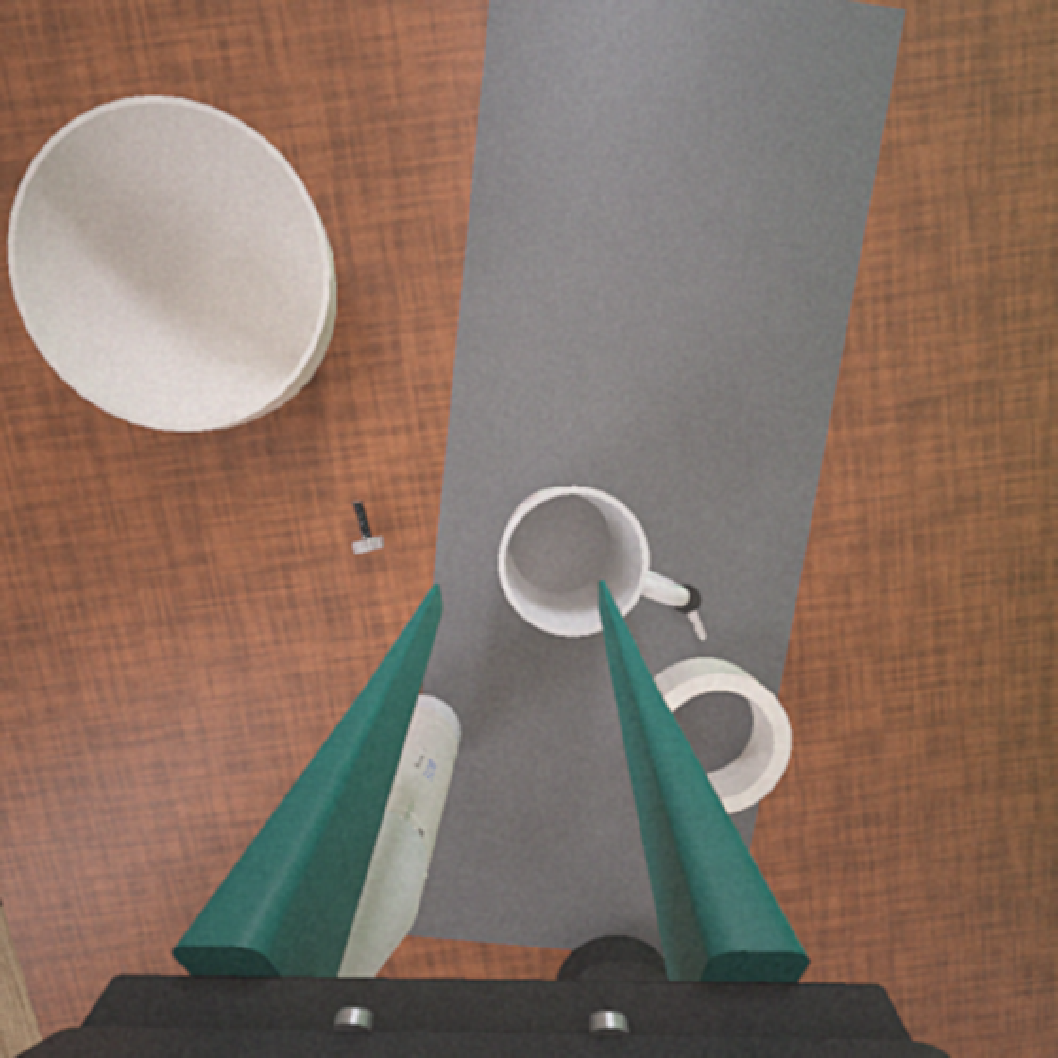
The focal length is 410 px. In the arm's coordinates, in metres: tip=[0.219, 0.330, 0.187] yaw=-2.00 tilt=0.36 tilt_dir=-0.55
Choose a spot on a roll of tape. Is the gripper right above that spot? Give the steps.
Roll of tape: at (764, 737)
Where the gripper would land: (520, 551)
Gap right in the picture ≈ 0.163 m
Gap up in the picture ≈ -0.132 m
Picture right, in the arm's axes = (cos(yaw), sin(yaw)) = (cos(-2.00), sin(-2.00)) = (-0.416, -0.909)
Picture up, in the arm's axes = (-sin(yaw), cos(yaw)) = (0.909, -0.416)
Move = gap right · picture right + gap up · picture up = 0.163 · (-0.416, -0.909) + (-0.132) · (0.909, -0.416) = (-0.188, -0.093) m
Goal = tip + move = (0.219, 0.330) + (-0.188, -0.093) = (0.031, 0.237) m
Distance to move = √((-0.188)² + (-0.093)²) = 0.210 m
Lined up (within 0.02 m)? 0.210 ≥ 0.02, so no
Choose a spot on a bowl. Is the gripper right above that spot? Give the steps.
Bowl: at (172, 265)
Where the gripper would land: (520, 551)
Gap right in the picture ≈ -0.208 m
Gap up in the picture ≈ 0.184 m
Picture right, in the arm's axes = (cos(yaw), sin(yaw)) = (cos(-2.00), sin(-2.00)) = (-0.416, -0.909)
Picture up, in the arm's axes = (-sin(yaw), cos(yaw)) = (0.909, -0.416)
Move = gap right · picture right + gap up · picture up = -0.208 · (-0.416, -0.909) + 0.184 · (0.909, -0.416) = (0.254, 0.113) m
Goal = tip + move = (0.219, 0.330) + (0.254, 0.113) = (0.473, 0.443) m
Distance to move = √(0.254² + 0.113²) = 0.278 m
Lined up (within 0.02 m)? 0.278 ≥ 0.02, so no
